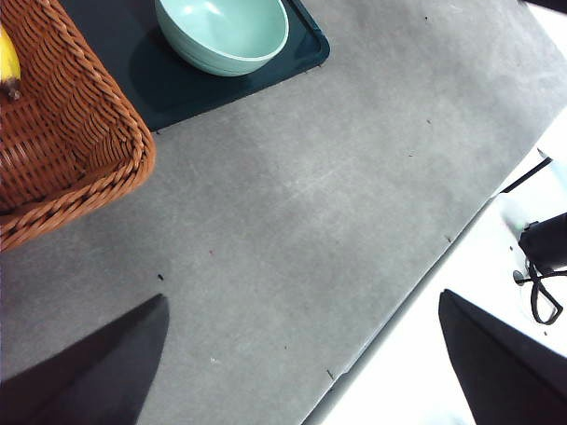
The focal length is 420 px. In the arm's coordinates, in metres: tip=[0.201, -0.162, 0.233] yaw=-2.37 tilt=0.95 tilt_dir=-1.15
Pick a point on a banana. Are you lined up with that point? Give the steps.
Banana: at (9, 59)
Spot straight below the gripper: (173, 383)
Error right in the image ≈ -0.142 m
Error up in the image ≈ 0.178 m
Image right, in the arm's axes = (cos(yaw), sin(yaw)) = (cos(-2.37), sin(-2.37)) = (-0.717, -0.697)
Image up, in the arm's axes = (-sin(yaw), cos(yaw)) = (0.697, -0.717)
Move = error right · image right + error up · image up = -0.142 · (-0.717, -0.697) + 0.178 · (0.697, -0.717) = (0.226, -0.029) m
Target = tip + move = (0.201, -0.162) + (0.226, -0.029) = (0.427, -0.191) m
Length of the move = √(0.226² + (-0.029)²) = 0.228 m
Lined up (within 0.02 m)? 0.228 ≥ 0.02, so no
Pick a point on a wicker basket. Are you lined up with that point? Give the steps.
Wicker basket: at (77, 149)
Spot straight below the gripper: (173, 383)
Error right in the image ≈ -0.094 m
Error up in the image ≈ 0.146 m
Image right, in the arm's axes = (cos(yaw), sin(yaw)) = (cos(-2.37), sin(-2.37)) = (-0.717, -0.697)
Image up, in the arm's axes = (-sin(yaw), cos(yaw)) = (0.697, -0.717)
Move = error right · image right + error up · image up = -0.094 · (-0.717, -0.697) + 0.146 · (0.697, -0.717) = (0.169, -0.039) m
Target = tip + move = (0.201, -0.162) + (0.169, -0.039) = (0.370, -0.201) m
Length of the move = √(0.169² + (-0.039)²) = 0.173 m
Lined up (within 0.02 m)? 0.173 ≥ 0.02, so no
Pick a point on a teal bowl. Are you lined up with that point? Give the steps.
Teal bowl: at (225, 24)
Spot straight below the gripper: (173, 383)
Error right in the image ≈ -0.002 m
Error up in the image ≈ 0.334 m
Image right, in the arm's axes = (cos(yaw), sin(yaw)) = (cos(-2.37), sin(-2.37)) = (-0.717, -0.697)
Image up, in the arm's axes = (-sin(yaw), cos(yaw)) = (0.697, -0.717)
Move = error right · image right + error up · image up = -0.002 · (-0.717, -0.697) + 0.334 · (0.697, -0.717) = (0.234, -0.238) m
Target = tip + move = (0.201, -0.162) + (0.234, -0.238) = (0.435, -0.400) m
Length of the move = √(0.234² + (-0.238)²) = 0.334 m
Lined up (within 0.02 m)? 0.334 ≥ 0.02, so no
